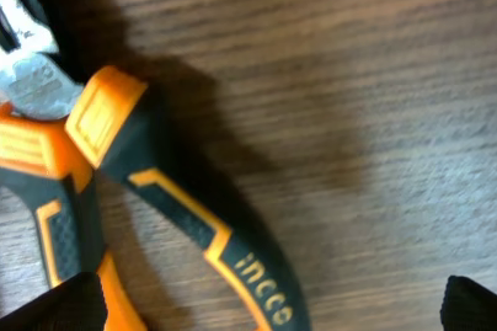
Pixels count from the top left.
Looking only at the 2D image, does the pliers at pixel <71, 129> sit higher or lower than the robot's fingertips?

In the 2D image, the pliers at pixel <71, 129> appears higher than the robot's fingertips.

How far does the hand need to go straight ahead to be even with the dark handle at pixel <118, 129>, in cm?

About 1.1 cm, forward only.

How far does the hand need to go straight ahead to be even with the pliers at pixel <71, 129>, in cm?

About 1.3 cm, forward only.

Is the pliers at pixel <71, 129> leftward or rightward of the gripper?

I'm going with left.

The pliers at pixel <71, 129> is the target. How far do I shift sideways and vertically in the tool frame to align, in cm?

The gripper should go 4.7 cm left and 3.6 cm up.

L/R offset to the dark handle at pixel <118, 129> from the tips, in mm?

Approximately 35 mm left.

